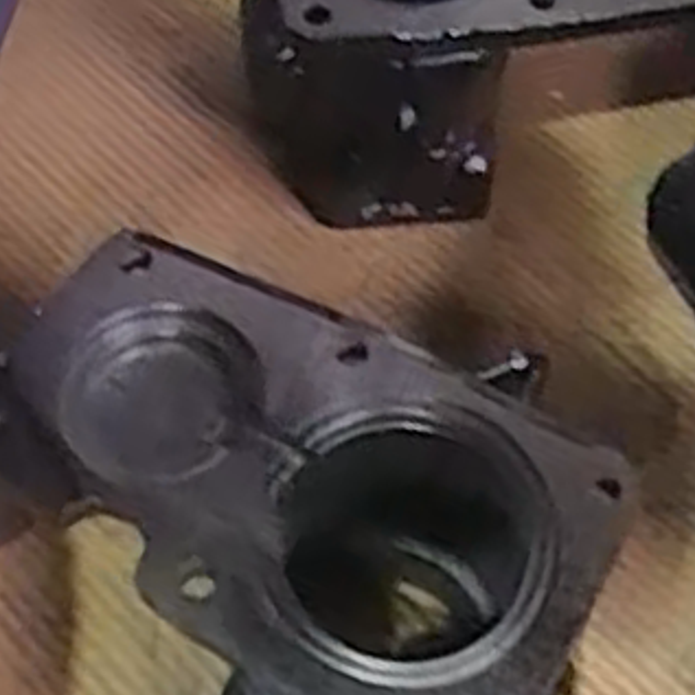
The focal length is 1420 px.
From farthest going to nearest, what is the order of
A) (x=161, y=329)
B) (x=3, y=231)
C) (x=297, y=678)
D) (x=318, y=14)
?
(x=3, y=231), (x=318, y=14), (x=161, y=329), (x=297, y=678)

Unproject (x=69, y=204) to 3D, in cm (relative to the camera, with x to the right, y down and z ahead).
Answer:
(-12.4, -6.3, 62.5)

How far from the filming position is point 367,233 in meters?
0.62

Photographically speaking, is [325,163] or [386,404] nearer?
[386,404]

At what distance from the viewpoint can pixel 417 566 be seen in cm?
52.5

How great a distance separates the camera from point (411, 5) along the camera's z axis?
0.52 metres

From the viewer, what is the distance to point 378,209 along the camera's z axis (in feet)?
2.02

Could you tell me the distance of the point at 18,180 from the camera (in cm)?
63.1

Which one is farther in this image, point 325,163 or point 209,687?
point 325,163

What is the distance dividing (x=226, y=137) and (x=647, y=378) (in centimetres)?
21.3

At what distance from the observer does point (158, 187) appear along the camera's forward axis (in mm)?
626

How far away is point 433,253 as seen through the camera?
0.62 m

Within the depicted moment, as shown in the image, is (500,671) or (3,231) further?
(3,231)

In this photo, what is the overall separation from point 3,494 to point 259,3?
0.730 feet

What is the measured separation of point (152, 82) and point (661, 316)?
0.26m

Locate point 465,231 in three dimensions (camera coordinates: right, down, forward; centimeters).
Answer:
(5.2, -5.1, 62.6)

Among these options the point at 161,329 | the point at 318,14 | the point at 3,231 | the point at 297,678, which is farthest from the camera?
the point at 3,231

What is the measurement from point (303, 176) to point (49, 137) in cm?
12.0

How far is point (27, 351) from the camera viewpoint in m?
0.44

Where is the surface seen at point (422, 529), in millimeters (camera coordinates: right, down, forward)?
(25, 61, 496)

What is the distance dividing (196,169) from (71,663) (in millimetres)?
224

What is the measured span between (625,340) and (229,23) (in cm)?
23.9

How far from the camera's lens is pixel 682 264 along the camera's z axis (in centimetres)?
57.0
